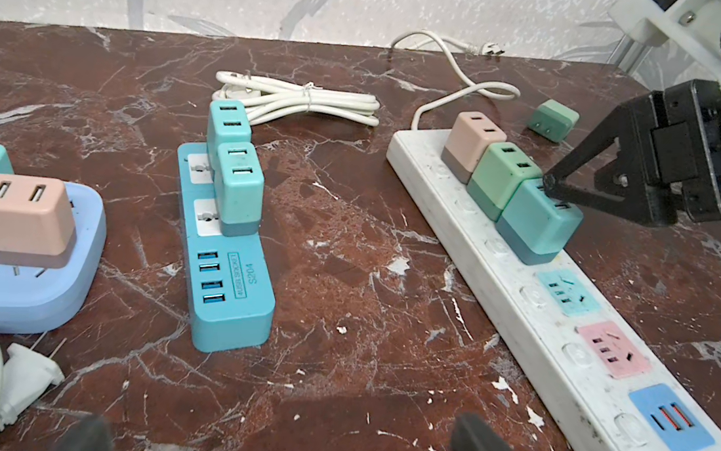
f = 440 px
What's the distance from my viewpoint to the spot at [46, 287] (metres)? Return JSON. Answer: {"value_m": 0.23}
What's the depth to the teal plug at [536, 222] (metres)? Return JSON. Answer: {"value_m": 0.34}
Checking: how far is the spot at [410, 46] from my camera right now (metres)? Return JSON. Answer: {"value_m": 0.68}
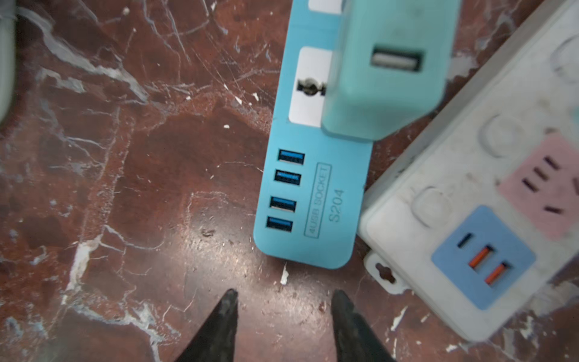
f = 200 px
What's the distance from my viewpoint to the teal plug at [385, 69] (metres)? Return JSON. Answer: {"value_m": 0.05}
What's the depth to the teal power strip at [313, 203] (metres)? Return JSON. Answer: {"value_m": 0.10}
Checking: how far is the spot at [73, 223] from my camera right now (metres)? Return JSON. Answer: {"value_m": 0.14}
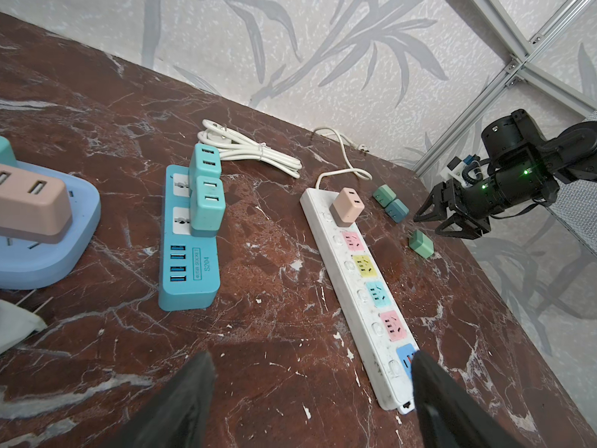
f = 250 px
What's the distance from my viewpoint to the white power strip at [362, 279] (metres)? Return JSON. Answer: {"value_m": 0.35}
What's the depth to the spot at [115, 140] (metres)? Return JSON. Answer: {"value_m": 0.34}
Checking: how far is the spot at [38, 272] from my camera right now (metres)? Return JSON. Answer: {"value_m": 0.20}
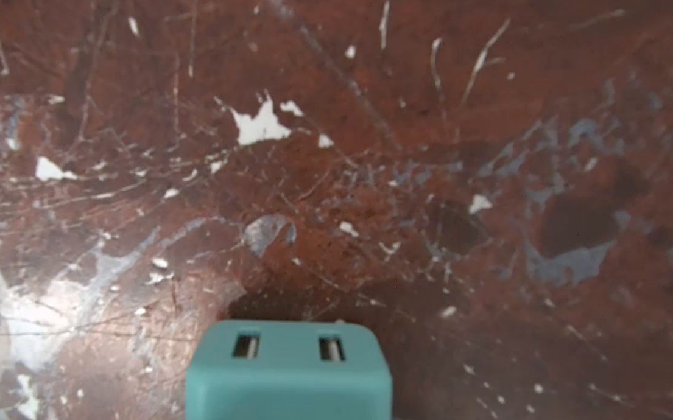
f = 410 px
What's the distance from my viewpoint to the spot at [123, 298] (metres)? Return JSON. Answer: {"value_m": 0.09}
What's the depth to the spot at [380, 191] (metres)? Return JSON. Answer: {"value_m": 0.10}
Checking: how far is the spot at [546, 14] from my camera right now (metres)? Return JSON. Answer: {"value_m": 0.09}
